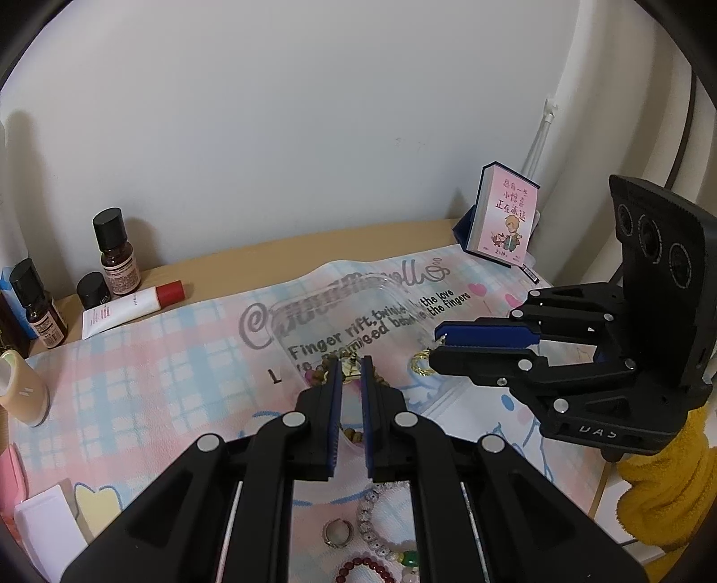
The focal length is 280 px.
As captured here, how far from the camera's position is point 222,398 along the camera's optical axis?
168 millimetres

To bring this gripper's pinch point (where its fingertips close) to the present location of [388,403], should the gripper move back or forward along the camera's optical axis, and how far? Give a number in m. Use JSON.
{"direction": "back", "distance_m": 0.040}

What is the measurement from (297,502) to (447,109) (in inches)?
19.69

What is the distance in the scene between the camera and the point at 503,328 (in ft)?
0.431

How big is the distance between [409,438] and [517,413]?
0.216 m

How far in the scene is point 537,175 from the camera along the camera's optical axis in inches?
22.27

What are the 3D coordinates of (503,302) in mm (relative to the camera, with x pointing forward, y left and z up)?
(342, -206, -2)

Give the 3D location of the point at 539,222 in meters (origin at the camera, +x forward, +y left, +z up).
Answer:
(0.561, -0.464, 0.199)

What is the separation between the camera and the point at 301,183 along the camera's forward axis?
12.01 inches

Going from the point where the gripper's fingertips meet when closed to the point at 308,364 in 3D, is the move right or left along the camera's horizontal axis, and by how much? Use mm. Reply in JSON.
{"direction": "left", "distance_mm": 35}

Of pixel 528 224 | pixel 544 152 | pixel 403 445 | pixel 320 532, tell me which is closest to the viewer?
pixel 403 445

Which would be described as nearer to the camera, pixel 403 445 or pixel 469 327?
pixel 403 445

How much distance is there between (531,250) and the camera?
0.589m

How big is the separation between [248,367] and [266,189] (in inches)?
7.82

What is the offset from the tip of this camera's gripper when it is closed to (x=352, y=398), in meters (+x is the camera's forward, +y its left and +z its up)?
(0.066, 0.001, -0.037)

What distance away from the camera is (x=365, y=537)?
0.401ft

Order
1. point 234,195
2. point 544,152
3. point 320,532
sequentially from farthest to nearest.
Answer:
point 544,152
point 234,195
point 320,532

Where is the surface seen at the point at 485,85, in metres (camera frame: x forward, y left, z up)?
(0.331, -0.228, 0.377)

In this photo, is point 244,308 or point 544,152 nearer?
point 244,308

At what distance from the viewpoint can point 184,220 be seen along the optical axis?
0.243 m

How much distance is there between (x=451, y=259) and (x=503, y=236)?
108mm

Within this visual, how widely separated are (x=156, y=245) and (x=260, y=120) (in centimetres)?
17.1

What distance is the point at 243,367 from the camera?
0.190m

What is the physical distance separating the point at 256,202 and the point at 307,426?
0.902 feet

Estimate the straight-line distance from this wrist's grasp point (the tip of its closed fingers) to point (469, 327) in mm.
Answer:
66

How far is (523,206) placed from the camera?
1.228ft

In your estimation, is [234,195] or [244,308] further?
[234,195]
